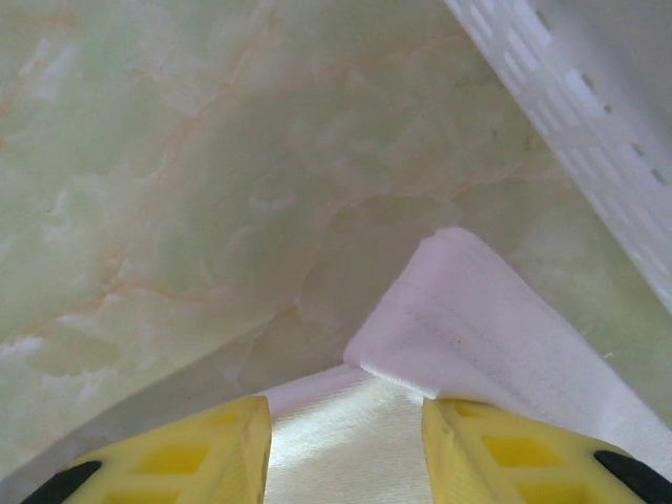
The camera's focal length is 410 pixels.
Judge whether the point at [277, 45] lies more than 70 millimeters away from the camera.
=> yes
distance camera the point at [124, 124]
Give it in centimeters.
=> 11.8 centimeters
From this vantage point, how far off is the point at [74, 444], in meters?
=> 0.126 meters
